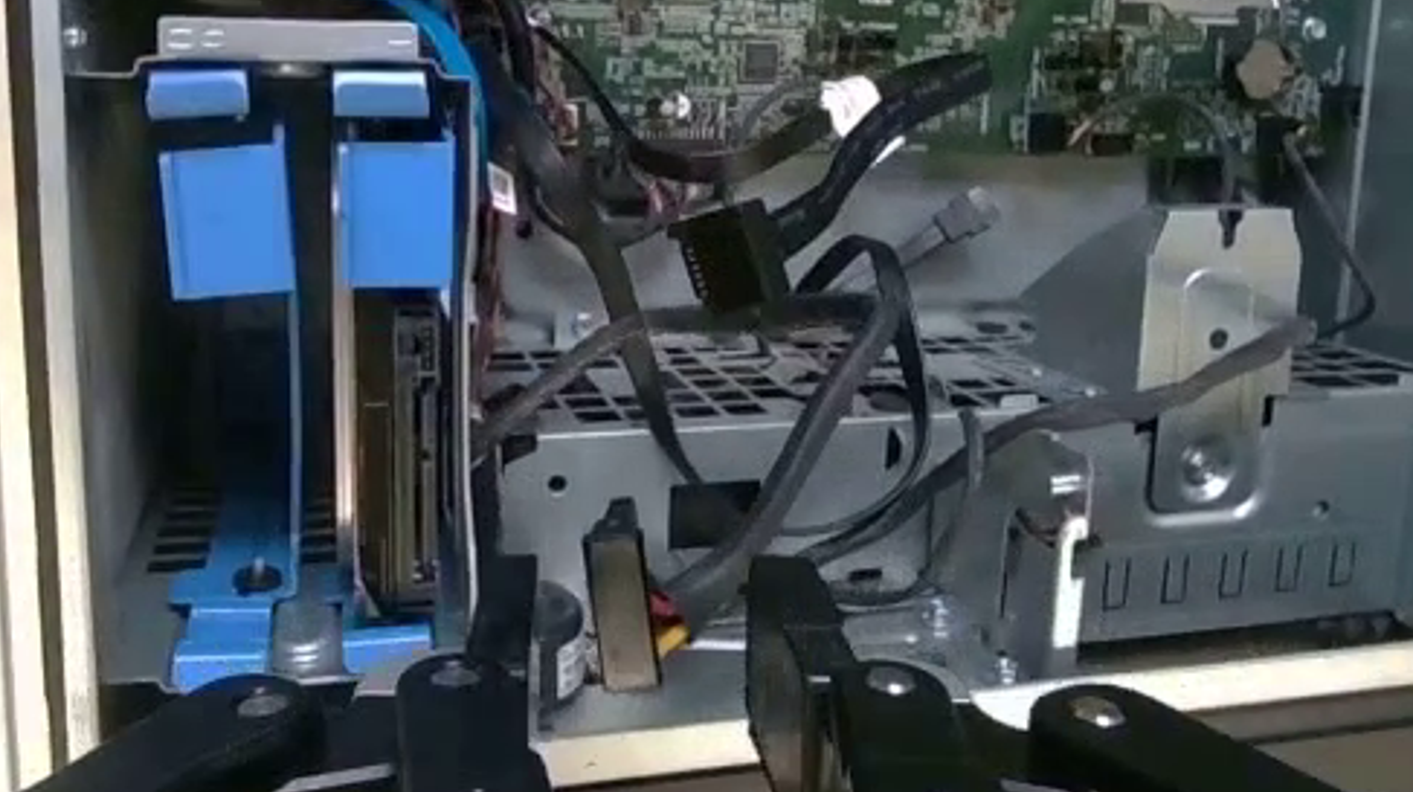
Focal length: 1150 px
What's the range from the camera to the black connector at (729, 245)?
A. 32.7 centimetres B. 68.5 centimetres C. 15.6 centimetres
C.
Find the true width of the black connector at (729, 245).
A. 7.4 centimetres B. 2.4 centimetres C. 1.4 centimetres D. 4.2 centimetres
C.
